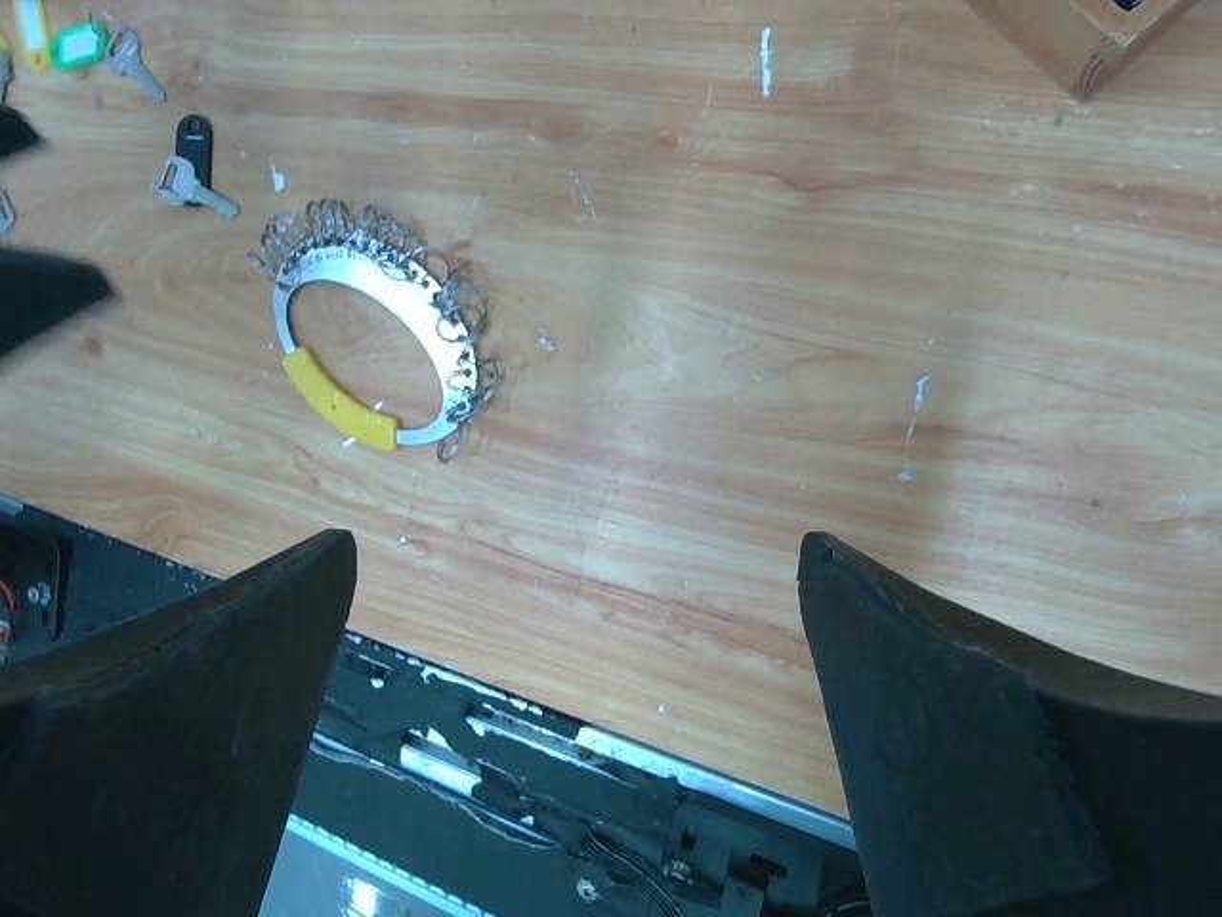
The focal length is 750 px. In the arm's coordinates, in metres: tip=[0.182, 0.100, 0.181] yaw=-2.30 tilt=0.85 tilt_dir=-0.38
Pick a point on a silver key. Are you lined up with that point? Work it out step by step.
Silver key: pixel (180, 186)
Where the gripper would land if lowered vertically: (741, 468)
Offset right in the image ≈ -0.310 m
Offset up in the image ≈ 0.144 m
Image right, in the arm's axes = (cos(yaw), sin(yaw)) = (cos(-2.30), sin(-2.30)) = (-0.666, -0.746)
Image up, in the arm's axes = (-sin(yaw), cos(yaw)) = (0.746, -0.666)
Move = offset right × image right + offset up × image up = -0.310 × (-0.666, -0.746) + 0.144 × (0.746, -0.666) = (0.314, 0.135) m
Target = tip + move = (0.182, 0.100) + (0.314, 0.135) = (0.496, 0.235) m
Length of the move = √(0.314² + 0.135²) = 0.342 m
Lined up (within 0.02 m)? 0.342 ≥ 0.02, so no
